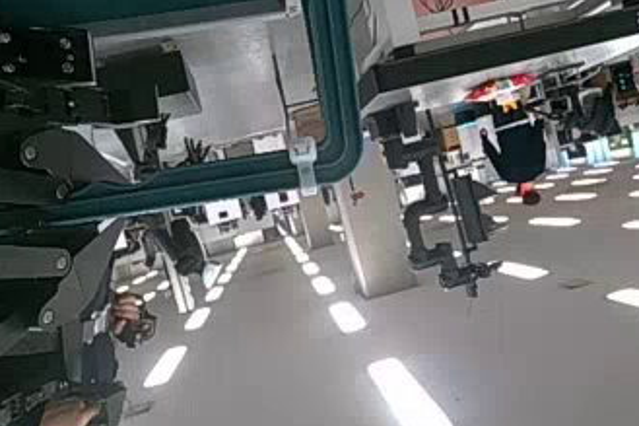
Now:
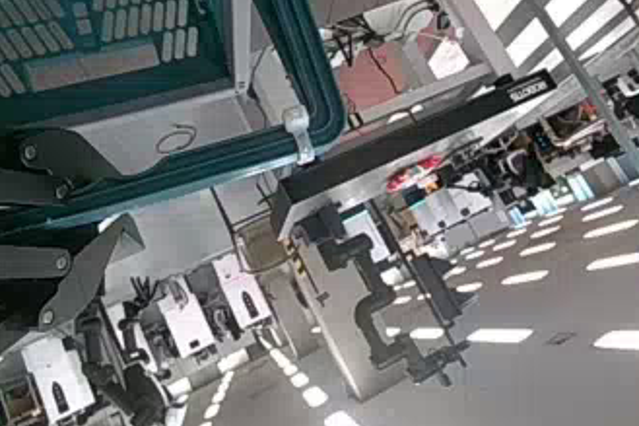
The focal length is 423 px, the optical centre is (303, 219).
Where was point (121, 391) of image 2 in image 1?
[168, 239]
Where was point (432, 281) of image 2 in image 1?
[467, 203]
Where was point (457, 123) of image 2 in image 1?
[564, 41]
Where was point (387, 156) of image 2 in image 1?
[482, 63]
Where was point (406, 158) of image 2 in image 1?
[499, 69]
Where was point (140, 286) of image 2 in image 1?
[192, 148]
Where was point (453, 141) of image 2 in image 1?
[552, 60]
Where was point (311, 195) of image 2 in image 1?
[397, 88]
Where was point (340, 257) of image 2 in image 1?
[403, 157]
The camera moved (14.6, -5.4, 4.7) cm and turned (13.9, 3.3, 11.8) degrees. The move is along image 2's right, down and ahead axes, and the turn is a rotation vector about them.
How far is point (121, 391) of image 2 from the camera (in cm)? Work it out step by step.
Same point in image 1: (168, 239)
Lens distortion: small
Corrected for the turn = (168, 239) rotated by (-13.9, -3.3, -11.8) degrees = (152, 379)
Parallax in x = 152 - 121 = 31 px
Pixels from centre = 152 - 303 = -151 px
Depth = (focal length · move right - pixels from centre · move ahead) / parallax = (423 · 14.6 - (-151) · 4.7) / 31 = (6175.8 - (-709.7)) / 31 = 6885.5 / 31 = 222.1 cm
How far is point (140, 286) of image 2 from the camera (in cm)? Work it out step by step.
Same point in image 1: (192, 148)
Lens distortion: small
Corrected for the turn = (192, 148) rotated by (-13.9, -3.3, -11.8) degrees = (164, 277)
Parallax in x = 164 - 140 = 24 px
Pixels from centre = 164 - 303 = -139 px
Depth = (focal length · move right - pixels from centre · move ahead) / parallax = (423 · 14.6 - (-139) · 4.7) / 24 = (6175.8 - (-653.3)) / 24 = 6829.1 / 24 = 284.5 cm
